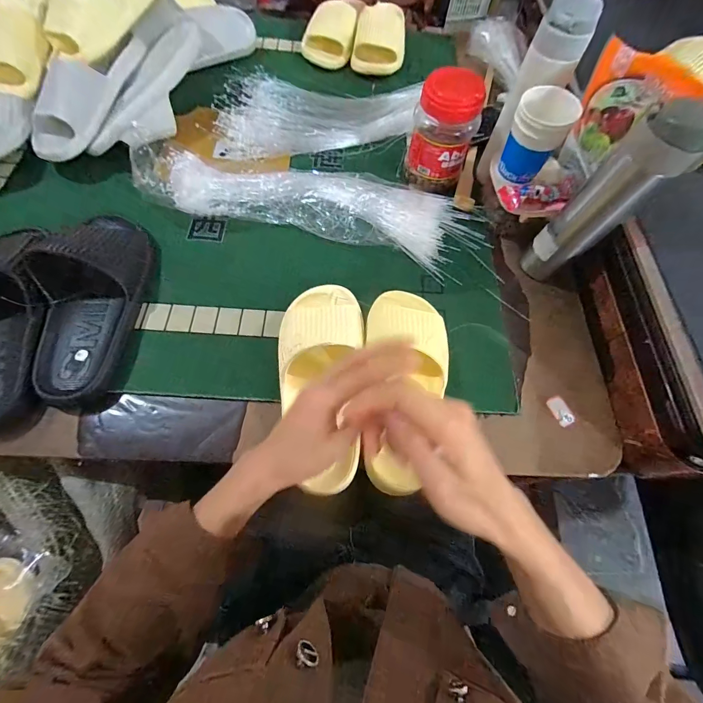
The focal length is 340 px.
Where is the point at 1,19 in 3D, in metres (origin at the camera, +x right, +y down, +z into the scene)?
(-0.549, -0.521, 0.527)

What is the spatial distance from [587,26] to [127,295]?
63.8cm

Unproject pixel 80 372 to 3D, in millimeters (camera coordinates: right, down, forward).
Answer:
(-316, 25, 393)

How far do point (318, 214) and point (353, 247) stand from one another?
75 millimetres

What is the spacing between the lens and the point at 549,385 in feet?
1.44

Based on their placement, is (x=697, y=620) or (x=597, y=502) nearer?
(x=697, y=620)

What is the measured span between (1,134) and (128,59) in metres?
0.23

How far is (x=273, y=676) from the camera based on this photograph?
205 millimetres

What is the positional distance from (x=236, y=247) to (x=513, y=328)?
412 mm

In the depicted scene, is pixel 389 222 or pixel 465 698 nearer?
pixel 465 698

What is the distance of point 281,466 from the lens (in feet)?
0.87

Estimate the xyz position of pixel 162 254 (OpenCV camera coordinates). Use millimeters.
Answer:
(-268, -138, 477)

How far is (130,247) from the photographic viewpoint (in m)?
0.47

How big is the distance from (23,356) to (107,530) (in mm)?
222

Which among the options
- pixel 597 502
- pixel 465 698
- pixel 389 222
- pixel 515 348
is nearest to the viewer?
pixel 465 698

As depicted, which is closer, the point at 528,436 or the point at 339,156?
the point at 528,436

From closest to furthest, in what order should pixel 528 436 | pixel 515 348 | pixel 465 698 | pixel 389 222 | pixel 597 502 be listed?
1. pixel 465 698
2. pixel 528 436
3. pixel 515 348
4. pixel 389 222
5. pixel 597 502

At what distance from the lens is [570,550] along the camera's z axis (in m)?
1.01

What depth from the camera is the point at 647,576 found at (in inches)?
36.94

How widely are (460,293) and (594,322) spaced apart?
192 millimetres

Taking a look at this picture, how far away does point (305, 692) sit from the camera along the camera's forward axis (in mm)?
206

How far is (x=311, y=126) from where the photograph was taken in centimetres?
60.1

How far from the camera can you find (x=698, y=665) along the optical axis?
62.4 centimetres
